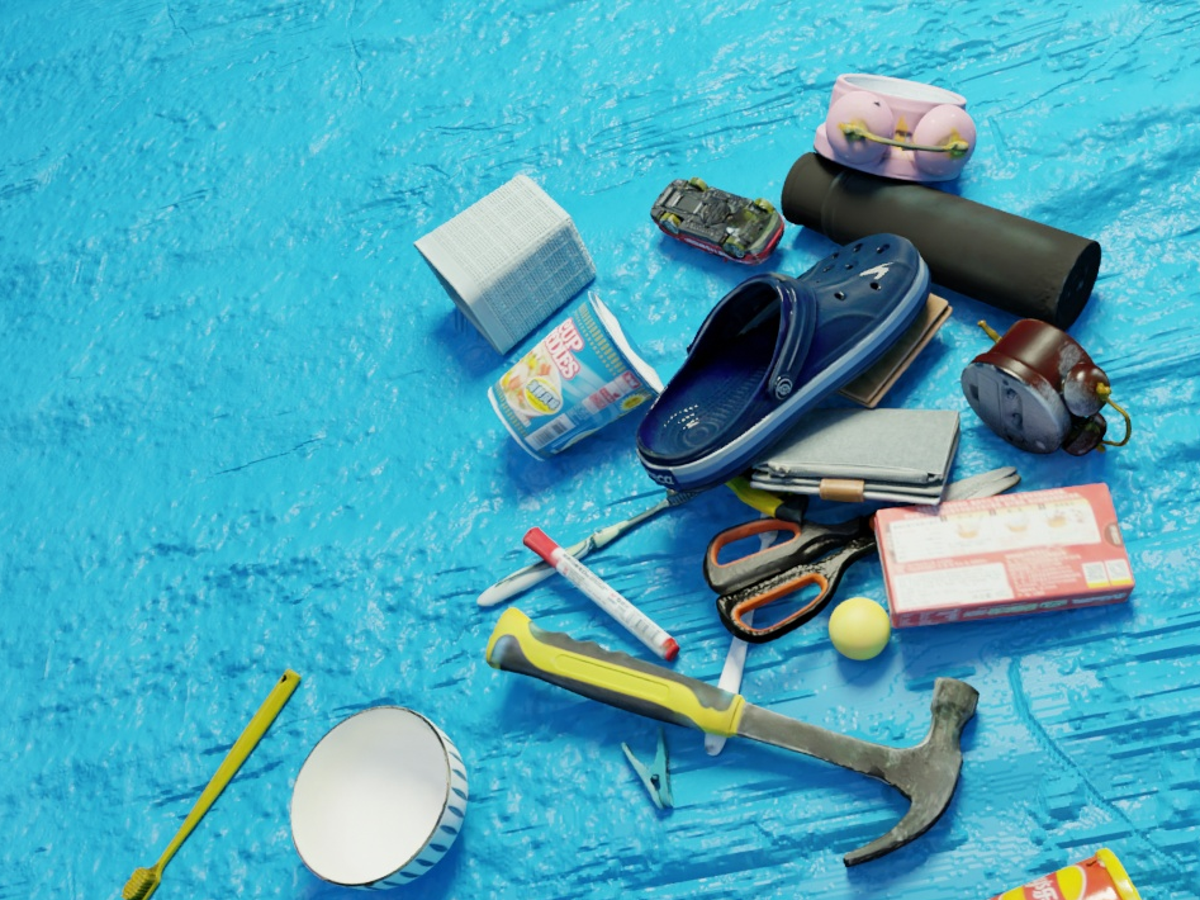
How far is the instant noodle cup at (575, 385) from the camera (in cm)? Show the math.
Opposite edges: (508, 432), (629, 342)
Actual size across the view ≈ 11.5 cm
Size in pixels = √((629 - 508)² + (432 - 342)²) = 151 px
Focal length ≈ 1160 px
Depth = focal length · actual size / size in pixels = 1160 · 11.5 / 151 = 88.3 cm
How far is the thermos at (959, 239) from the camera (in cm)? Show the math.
Opposite edges: (784, 187), (1092, 290)
Actual size across the view ≈ 24.6 cm
Size in pixels = √((1092 - 784)² + (290 - 187)²) = 325 px
Depth = focal length · actual size / size in pixels = 1160 · 24.6 / 325 = 87.8 cm
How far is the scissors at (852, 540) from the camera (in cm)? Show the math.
Opposite edges: (703, 573), (1018, 482)
Actual size across the view ≈ 22.1 cm
Size in pixels = √((1018 - 703)² + (573 - 482)²) = 328 px
Depth = focal length · actual size / size in pixels = 1160 · 22.1 / 328 = 78.2 cm
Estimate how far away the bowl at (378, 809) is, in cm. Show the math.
Opposite edges: (378, 706), (378, 889)
Actual size across the view ≈ 12.2 cm
Size in pixels = 889 - 706 = 183 px
Depth = focal length · actual size / size in pixels = 1160 · 12.2 / 183 = 77.3 cm
